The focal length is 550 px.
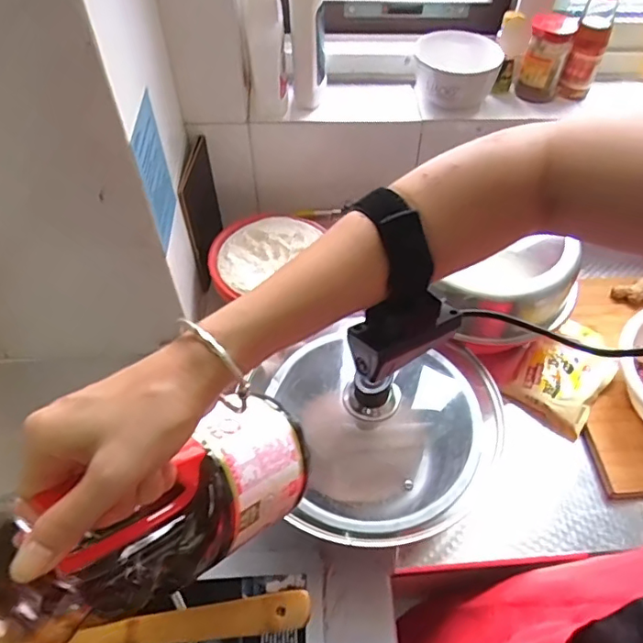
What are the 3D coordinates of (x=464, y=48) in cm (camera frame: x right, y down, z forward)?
(21.0, -39.9, 79.7)

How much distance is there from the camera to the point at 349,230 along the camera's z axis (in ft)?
0.956

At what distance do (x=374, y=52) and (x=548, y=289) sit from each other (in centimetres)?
43.8

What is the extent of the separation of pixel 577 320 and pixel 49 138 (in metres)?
0.719

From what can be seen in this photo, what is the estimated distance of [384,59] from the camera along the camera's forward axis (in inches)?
31.81

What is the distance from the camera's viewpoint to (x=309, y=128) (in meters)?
0.792

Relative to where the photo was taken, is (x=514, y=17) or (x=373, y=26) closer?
(x=514, y=17)

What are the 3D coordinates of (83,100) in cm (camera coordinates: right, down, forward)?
(-20.9, -19.5, 50.6)

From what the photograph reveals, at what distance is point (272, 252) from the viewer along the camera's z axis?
821mm

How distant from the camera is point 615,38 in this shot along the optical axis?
0.765 m

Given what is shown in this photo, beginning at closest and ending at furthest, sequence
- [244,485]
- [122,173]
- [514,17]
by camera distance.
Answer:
[244,485] < [122,173] < [514,17]

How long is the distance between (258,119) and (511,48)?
36.7cm

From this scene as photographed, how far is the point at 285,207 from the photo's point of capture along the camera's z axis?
2.904 feet

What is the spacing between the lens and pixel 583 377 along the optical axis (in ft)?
2.433

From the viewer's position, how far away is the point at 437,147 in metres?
0.825

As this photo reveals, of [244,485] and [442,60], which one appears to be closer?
[244,485]

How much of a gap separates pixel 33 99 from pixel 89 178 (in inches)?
3.25

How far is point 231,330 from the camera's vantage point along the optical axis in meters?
0.264

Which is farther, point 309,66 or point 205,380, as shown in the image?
point 309,66

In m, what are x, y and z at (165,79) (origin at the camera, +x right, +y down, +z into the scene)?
(-0.196, -0.307, 0.720)

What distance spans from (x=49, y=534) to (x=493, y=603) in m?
0.484

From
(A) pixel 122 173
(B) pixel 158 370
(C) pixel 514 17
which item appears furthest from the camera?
(C) pixel 514 17

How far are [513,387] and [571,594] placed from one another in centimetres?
31.5
